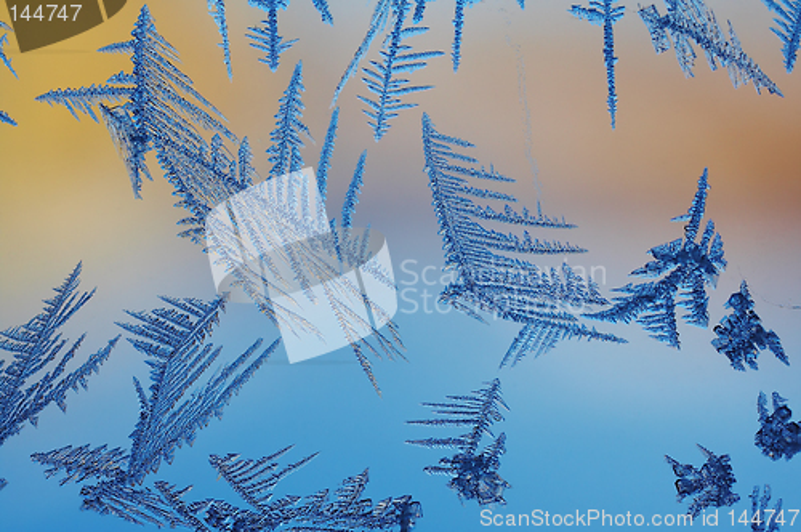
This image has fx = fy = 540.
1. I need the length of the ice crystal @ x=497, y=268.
~2.4 cm
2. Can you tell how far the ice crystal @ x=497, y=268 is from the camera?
~4.9 cm
